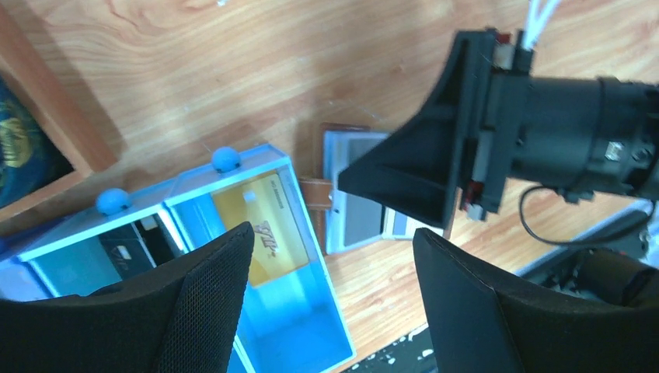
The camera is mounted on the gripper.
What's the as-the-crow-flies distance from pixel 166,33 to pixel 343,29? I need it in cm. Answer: 13
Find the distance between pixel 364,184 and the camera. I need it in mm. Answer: 220
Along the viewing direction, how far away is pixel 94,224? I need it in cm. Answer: 19
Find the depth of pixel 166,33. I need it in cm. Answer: 23
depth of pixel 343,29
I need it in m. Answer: 0.26
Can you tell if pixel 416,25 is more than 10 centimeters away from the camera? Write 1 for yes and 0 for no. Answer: 1
